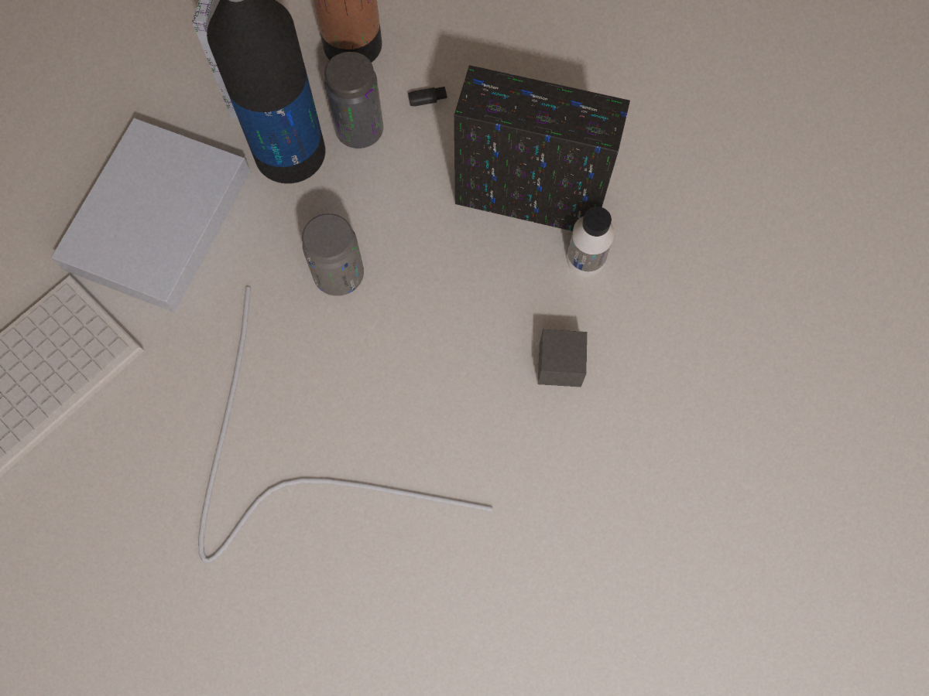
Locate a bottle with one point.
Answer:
[591, 242]

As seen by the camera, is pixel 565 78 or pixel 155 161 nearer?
pixel 155 161

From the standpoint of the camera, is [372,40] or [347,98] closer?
[347,98]

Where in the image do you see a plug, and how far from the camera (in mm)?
(426, 96), 1193 mm

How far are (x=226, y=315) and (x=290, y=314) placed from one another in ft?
0.24

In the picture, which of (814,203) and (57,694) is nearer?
(57,694)

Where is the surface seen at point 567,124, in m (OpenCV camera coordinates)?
(0.104, -0.227, 0.973)

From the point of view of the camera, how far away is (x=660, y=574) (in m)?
1.01

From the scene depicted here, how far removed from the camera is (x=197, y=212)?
3.661ft

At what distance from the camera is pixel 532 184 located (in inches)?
42.02

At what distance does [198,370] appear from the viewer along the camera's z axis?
3.572 ft

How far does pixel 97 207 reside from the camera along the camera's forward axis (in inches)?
43.99

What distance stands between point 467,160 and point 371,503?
0.39 meters

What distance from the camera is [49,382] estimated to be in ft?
3.50

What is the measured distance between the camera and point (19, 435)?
3.432ft

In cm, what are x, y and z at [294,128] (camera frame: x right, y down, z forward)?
(-18.9, -24.5, 106.7)

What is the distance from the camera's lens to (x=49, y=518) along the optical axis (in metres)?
1.03

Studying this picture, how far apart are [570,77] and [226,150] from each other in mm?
442

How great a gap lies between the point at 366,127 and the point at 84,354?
41.6 cm
